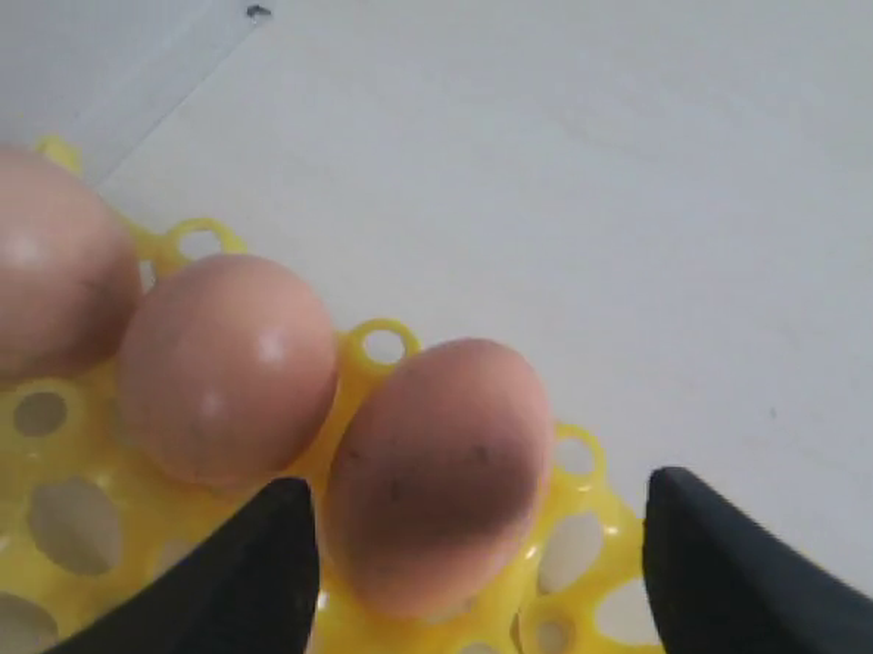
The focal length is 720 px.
> Which way, and how far, should the hand shift sideways to be centered on the tray cup at pixel (443, 648), in centimetres? Digits only. Count left as positive.
0.6
> I want to know how far the tray cup at pixel (443, 648) is from the camera. (in centimetres) Digits only.
15.0
> The tray cup at pixel (443, 648) - up or down from the gripper axis in the wrist image?
down
